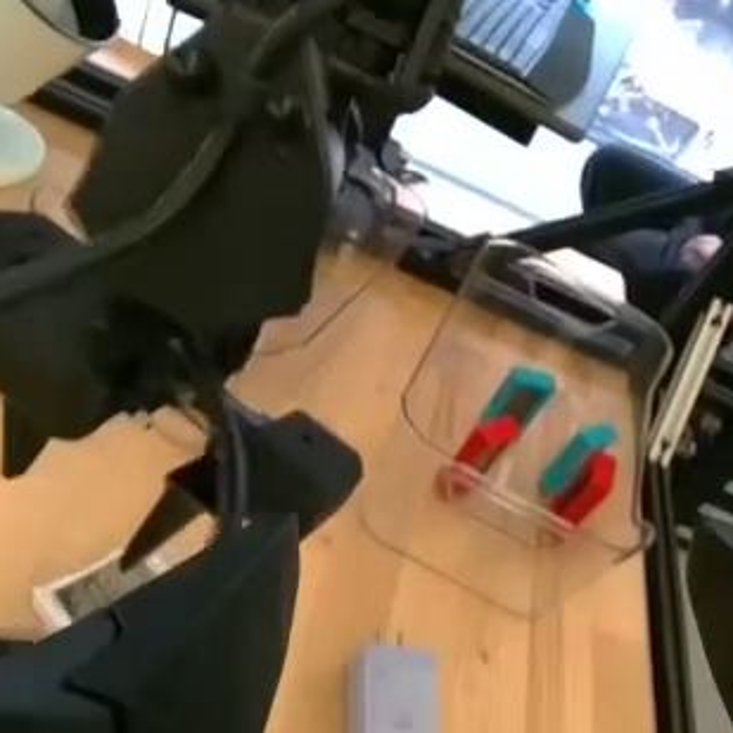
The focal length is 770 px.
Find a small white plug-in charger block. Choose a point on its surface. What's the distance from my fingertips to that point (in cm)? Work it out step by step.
Where the fingertips would meet: at (491, 549), depth ≈ 11.0 cm
Small white plug-in charger block: at (394, 670), depth ≈ 41.5 cm
Forward = object depth - fingertip depth = 41.5 - 11.0 = 30.5 cm
Right of the fingertips ≈ -2.4 cm
Down from the fingertips ≈ 11.9 cm
Distance = √(forward² + right² + down²) = √(30.5² + (-2.4)² + 11.9²) = 32.8 cm
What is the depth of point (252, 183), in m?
0.20
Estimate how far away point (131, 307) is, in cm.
23.0
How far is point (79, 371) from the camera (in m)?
0.23
